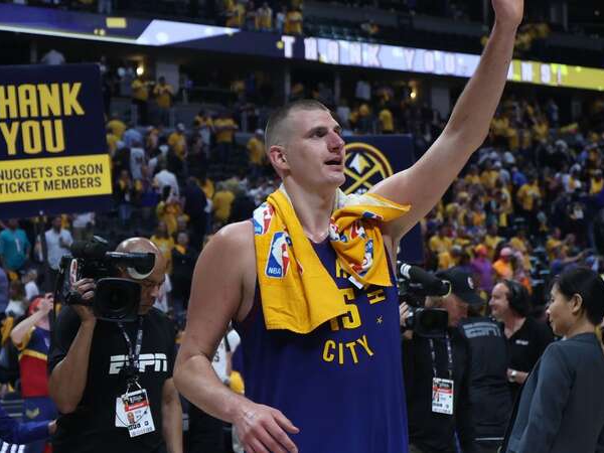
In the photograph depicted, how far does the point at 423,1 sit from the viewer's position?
36901 millimetres

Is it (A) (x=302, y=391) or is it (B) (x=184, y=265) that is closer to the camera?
(A) (x=302, y=391)

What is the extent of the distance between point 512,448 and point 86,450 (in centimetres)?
181

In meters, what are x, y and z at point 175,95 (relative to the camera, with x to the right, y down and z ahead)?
(-3.12, -3.24, 28.24)

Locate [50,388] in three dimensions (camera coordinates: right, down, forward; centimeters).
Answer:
(-105, 68, 480)

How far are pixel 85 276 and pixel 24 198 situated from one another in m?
3.04

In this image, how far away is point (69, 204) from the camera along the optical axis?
7913 millimetres

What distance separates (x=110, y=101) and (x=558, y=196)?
9.99 metres

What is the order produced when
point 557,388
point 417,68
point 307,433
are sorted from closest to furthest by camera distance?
point 307,433 → point 557,388 → point 417,68

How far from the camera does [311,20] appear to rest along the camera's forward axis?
31912mm

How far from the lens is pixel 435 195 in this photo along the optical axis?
3.19 metres

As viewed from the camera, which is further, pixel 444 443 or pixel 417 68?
pixel 417 68

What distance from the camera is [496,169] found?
24.9 metres

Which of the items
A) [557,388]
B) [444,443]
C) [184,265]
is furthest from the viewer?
[184,265]

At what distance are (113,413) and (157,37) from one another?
2235cm

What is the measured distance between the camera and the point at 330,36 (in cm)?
3021

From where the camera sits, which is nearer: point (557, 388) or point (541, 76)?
point (557, 388)

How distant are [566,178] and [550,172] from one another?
1.47 m

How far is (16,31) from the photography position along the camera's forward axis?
80.0 feet

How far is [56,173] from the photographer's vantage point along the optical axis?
25.5 ft

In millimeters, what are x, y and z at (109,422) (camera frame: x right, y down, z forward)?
(-816, 829, 4854)

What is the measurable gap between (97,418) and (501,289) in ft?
12.9

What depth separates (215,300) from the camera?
3.02 m
